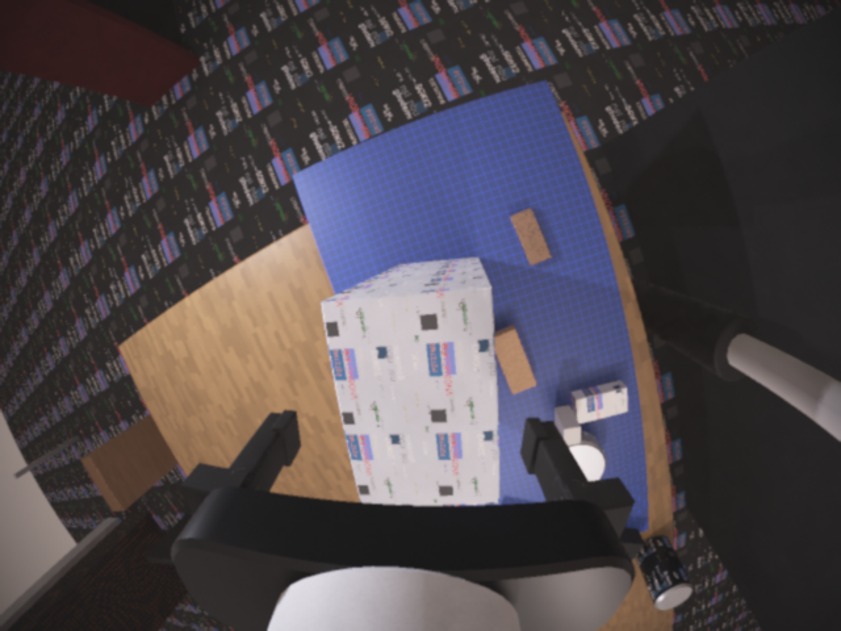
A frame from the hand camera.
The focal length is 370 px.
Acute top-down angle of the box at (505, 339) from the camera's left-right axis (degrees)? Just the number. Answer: 65
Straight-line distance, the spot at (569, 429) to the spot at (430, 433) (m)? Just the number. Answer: 0.249
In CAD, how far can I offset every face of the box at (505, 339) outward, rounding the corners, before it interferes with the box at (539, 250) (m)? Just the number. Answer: 0.070
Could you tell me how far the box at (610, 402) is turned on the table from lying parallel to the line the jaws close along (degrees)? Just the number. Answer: 15
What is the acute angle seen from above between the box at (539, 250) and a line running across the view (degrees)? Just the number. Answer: 65
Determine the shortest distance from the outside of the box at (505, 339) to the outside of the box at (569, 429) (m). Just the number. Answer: 0.048
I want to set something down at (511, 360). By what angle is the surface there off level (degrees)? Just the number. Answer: 0
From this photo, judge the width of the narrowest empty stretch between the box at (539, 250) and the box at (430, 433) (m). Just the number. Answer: 0.050
